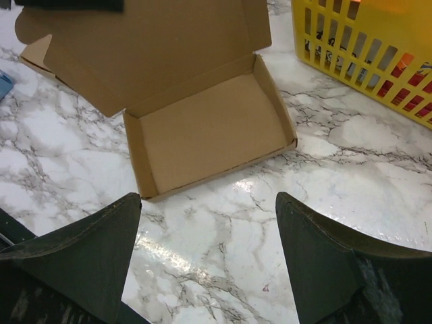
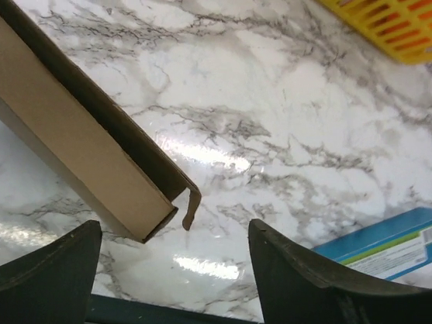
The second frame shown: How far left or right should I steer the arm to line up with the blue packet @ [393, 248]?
right by 23 centimetres
